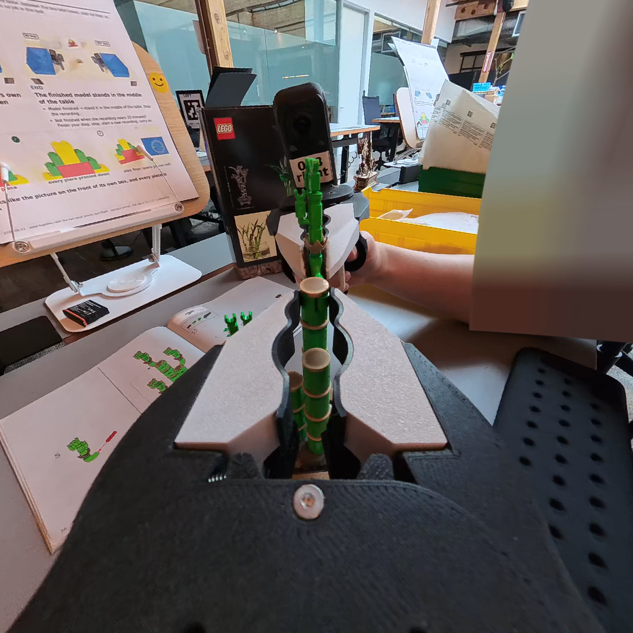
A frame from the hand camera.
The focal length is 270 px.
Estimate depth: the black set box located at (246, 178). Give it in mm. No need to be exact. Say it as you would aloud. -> Four hundred nineteen millimetres
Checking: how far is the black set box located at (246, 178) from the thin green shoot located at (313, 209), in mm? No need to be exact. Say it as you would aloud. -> Three hundred forty millimetres
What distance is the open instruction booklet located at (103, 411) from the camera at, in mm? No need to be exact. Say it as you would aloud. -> Two hundred ninety-four millimetres
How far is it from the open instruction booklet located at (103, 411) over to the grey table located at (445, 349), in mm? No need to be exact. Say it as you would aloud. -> Four hundred twenty-one millimetres
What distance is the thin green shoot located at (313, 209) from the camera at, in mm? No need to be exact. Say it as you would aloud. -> One hundred forty millimetres
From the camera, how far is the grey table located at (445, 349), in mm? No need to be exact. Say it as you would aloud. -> Three hundred sixty millimetres
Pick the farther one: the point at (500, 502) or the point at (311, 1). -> The point at (311, 1)
